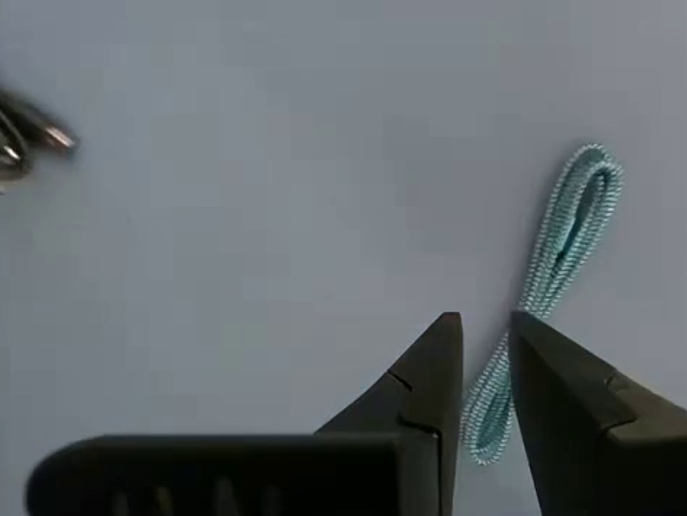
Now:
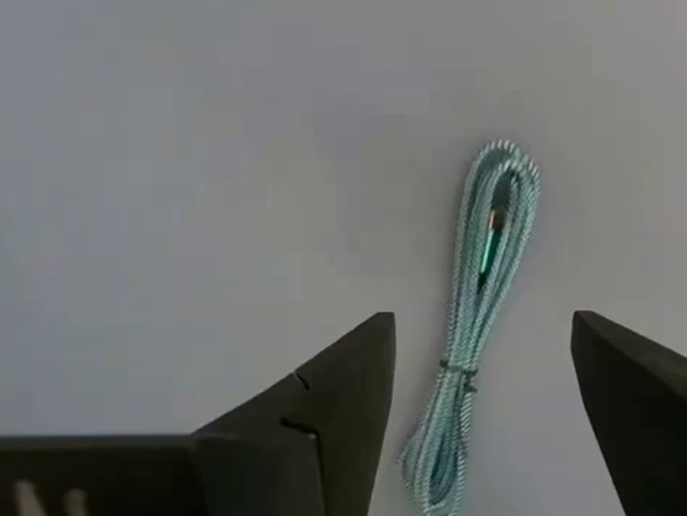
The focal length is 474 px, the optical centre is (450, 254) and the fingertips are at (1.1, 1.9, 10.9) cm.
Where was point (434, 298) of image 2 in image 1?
[513, 269]
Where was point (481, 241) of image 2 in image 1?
[565, 225]
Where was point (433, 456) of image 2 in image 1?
[484, 410]
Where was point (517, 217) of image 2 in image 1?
[600, 207]
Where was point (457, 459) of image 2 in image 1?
[508, 410]
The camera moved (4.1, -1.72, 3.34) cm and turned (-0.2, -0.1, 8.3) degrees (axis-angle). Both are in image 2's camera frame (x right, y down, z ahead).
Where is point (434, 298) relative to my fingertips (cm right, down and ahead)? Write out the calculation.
In image 1: (513, 269)
Lens distortion: small
Corrected for the turn = (513, 269) rotated by (0.2, 0.1, -8.3) degrees = (515, 258)
Disparity in x = 515 - 434 = 81 px
Pixels from centre = 515 - 450 = 65 px
Depth = (focal length × move right - pixels from centre × move ahead) / disparity = (474 × 4.1 - 65 × 3.34) / 81 = (1943.4 - 217.1) / 81 = 1726.3 / 81 = 21.3 cm
Right of the camera = (x - centre x) × depth / focal length = (434 - 450) × 21.3 / 474 = -0.7 cm
Down from the camera = (y - centre y) × depth / focal length = (298 - 254) × 21.3 / 474 = 2.0 cm
From the fingertips = (right, down, depth) - fingertips = (-0.7, 2.0, 21.3) - (1.1, 1.9, 10.9) = (-1.8, 0.1, 10.4) cm
Between the fingers? no
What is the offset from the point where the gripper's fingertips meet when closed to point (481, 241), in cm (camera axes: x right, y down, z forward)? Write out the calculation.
In image 1: (565, 225)
Lens distortion: small
Corrected for the turn = (565, 225) rotated by (0.2, 0.1, -8.3) degrees = (560, 207)
Disparity in x = 560 - 481 = 79 px
Pixels from centre = 560 - 450 = 110 px
Depth = (focal length × move right - pixels from centre × move ahead) / disparity = (474 × 4.1 - 110 × 3.34) / 79 = (1943.4 - 367.4) / 79 = 1576 / 79 = 19.9 cm
Right of the camera = (x - centre x) × depth / focal length = (481 - 450) × 19.9 / 474 = 1.3 cm
Down from the camera = (y - centre y) × depth / focal length = (241 - 254) × 19.9 / 474 = -0.5 cm
From the fingertips = (right, down, depth) - fingertips = (1.3, -0.5, 19.9) - (1.1, 1.9, 10.9) = (0.2, -2.4, 9.0) cm
Between the fingers? no
